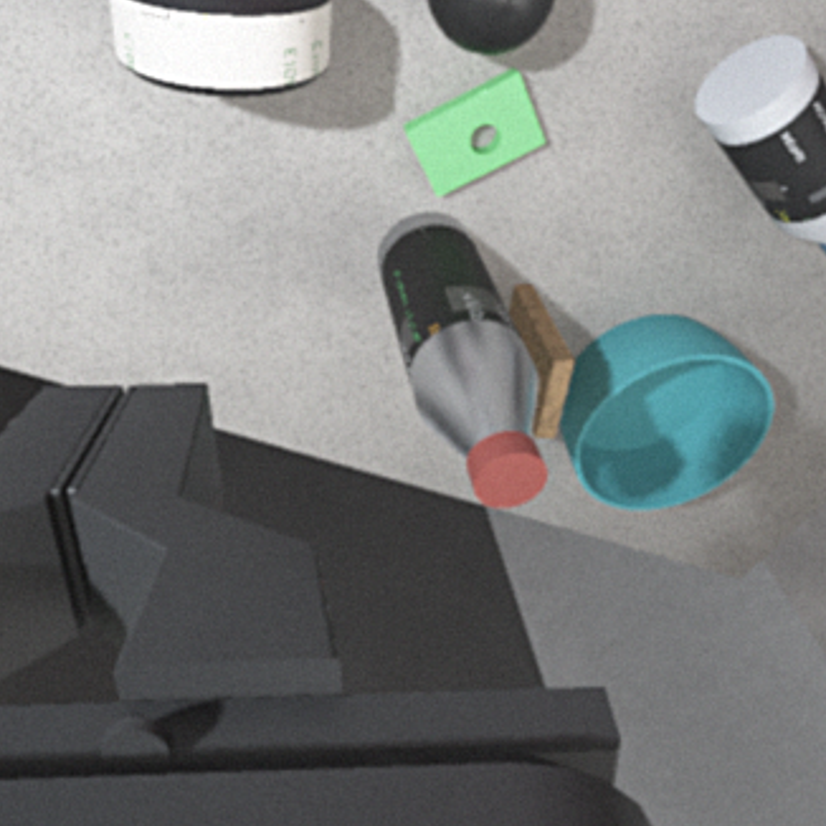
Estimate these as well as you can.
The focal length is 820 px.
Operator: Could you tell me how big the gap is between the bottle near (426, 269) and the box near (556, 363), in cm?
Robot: 3.0 cm.
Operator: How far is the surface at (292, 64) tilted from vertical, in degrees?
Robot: 52 deg.
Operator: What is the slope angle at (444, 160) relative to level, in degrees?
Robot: 0 deg.
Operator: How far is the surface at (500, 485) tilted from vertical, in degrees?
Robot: 90 deg.
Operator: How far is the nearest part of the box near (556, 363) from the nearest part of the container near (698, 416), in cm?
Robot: 3.1 cm.
